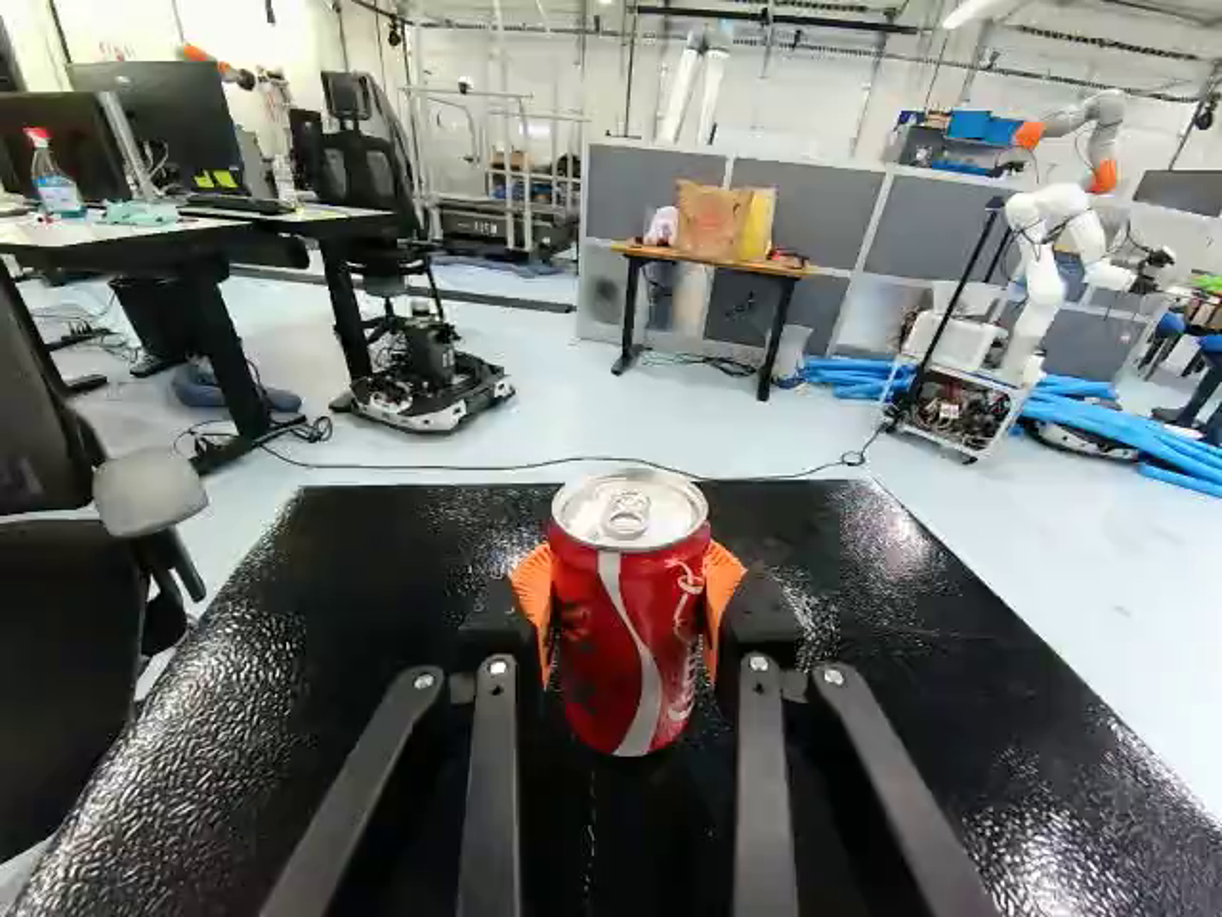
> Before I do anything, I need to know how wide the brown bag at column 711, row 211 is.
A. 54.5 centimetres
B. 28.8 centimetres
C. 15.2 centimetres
B
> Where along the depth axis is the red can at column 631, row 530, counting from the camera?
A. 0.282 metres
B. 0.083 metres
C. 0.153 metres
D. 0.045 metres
C
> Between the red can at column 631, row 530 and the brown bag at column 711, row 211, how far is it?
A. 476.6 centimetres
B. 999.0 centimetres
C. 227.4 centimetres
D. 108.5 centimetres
C
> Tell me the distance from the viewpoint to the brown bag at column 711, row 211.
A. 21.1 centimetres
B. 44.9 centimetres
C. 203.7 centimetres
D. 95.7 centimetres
C
